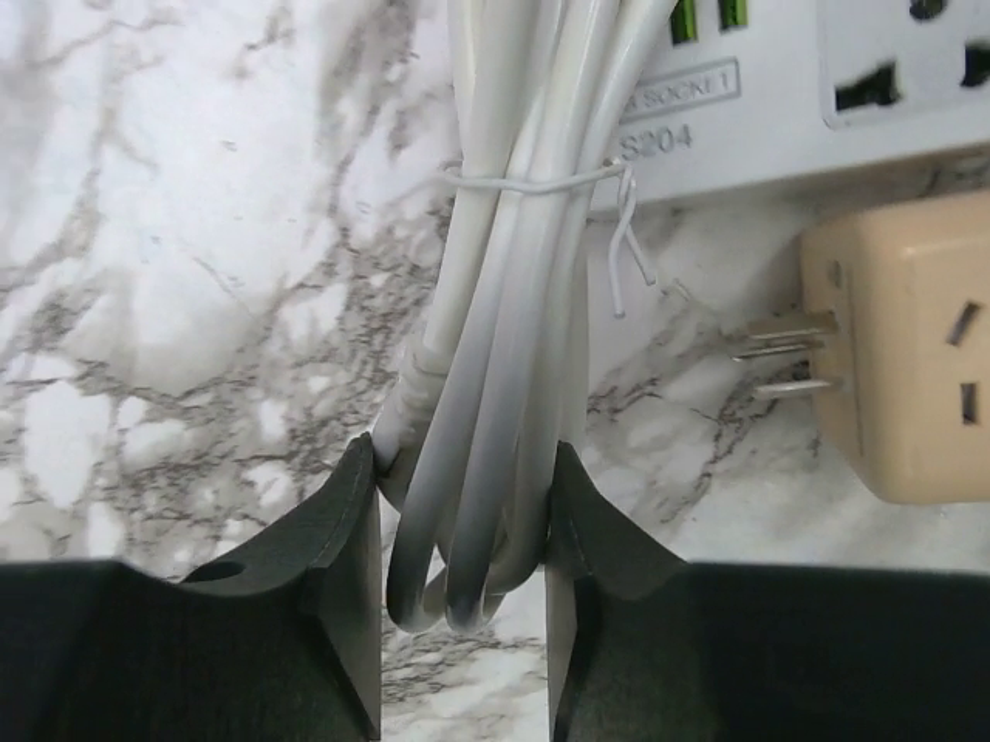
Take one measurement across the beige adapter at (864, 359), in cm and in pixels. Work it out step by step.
Real size ≈ 5.2 cm
Edges: (864, 212), (864, 481)
Size in pixels = 481 - 212 = 269 px
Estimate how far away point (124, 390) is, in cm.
22.4
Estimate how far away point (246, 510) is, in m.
0.22
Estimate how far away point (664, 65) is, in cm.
12.5
